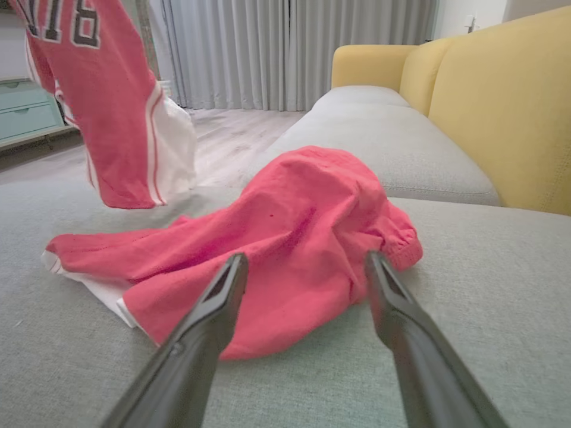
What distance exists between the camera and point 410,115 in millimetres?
1202

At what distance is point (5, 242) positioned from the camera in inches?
12.76

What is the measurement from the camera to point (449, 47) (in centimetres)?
132.4

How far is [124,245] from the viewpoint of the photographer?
0.246 metres

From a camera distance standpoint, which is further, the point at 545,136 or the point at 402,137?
the point at 402,137

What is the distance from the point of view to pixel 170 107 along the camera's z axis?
13.84 inches

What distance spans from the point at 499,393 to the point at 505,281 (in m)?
0.119

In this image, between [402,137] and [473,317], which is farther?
[402,137]

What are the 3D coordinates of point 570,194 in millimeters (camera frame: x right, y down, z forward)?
(490, -35, 468)

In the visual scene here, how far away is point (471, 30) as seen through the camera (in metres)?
1.839

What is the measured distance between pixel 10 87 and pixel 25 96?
0.092 metres

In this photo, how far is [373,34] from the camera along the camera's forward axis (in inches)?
125.71

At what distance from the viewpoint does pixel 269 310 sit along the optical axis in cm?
18.9

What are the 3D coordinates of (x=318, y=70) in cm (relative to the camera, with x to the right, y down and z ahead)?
(38.1, -163.3, 345.5)

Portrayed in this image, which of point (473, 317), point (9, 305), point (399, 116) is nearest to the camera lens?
point (473, 317)

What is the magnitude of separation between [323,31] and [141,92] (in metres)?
3.550

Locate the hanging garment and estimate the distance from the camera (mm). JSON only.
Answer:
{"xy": [112, 119], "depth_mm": 292}

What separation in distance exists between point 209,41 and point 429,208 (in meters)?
3.937
